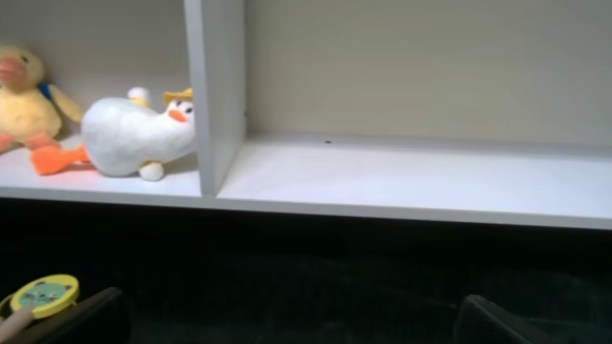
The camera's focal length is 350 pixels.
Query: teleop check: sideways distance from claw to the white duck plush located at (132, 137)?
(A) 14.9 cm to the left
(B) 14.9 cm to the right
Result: A
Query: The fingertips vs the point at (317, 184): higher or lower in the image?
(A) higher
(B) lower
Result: B
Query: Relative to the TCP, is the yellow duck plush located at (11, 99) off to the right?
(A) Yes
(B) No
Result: B
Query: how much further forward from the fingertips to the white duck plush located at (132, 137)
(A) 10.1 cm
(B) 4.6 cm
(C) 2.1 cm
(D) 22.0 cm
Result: D
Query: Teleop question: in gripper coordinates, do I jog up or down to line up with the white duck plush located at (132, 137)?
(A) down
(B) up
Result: A
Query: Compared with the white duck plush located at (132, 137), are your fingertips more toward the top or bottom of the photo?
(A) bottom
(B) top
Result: A
